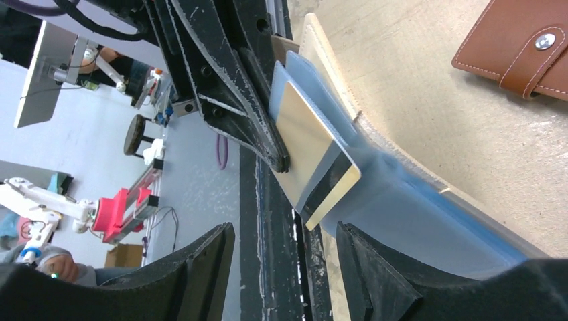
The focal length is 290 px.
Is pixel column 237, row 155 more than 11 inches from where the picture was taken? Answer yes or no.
Yes.

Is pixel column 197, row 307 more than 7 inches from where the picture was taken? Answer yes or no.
No.

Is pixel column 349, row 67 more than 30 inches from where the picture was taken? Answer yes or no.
No.

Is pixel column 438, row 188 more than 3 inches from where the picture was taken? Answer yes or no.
Yes.

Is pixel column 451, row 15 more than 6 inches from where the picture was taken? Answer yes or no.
Yes.

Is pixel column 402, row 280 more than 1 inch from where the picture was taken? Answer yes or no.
Yes.

